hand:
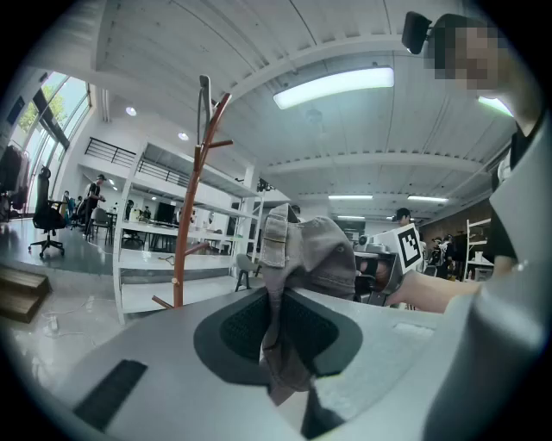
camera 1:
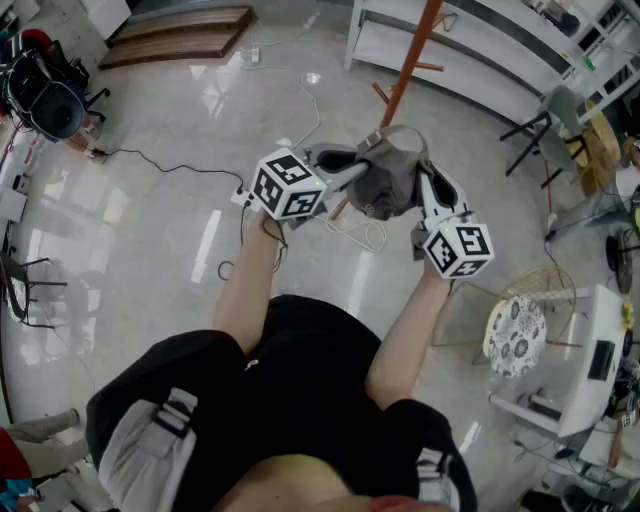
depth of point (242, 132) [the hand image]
2.10 m
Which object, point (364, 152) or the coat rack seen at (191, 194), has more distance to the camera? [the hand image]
point (364, 152)
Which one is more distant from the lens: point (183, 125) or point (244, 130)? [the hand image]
point (244, 130)
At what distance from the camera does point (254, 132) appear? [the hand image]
2.09 m
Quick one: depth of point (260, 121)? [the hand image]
1.83 m
